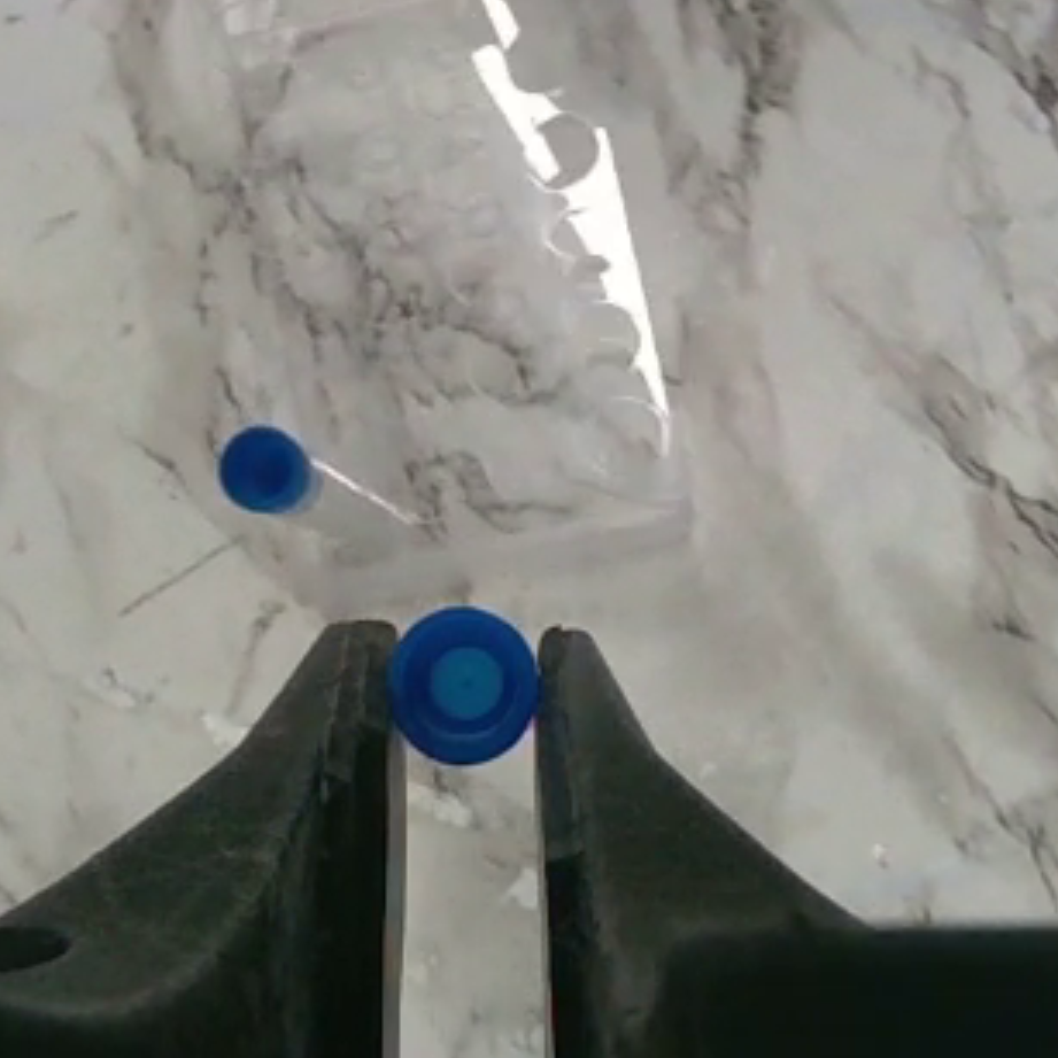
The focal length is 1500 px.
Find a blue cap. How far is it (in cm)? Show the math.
Position in the image: (460, 649)
Opposite edges: (465, 608), (465, 763)
Span in pixels = 763 - 608 = 155 px
Physical span ≈ 1.4 cm
Distance from the camera = focal length * physical span / span in pixels = 1500 * 1.4 / 155 = 13.5 cm
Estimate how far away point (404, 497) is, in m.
0.314
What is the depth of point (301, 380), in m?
0.319
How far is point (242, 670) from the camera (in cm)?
31.3
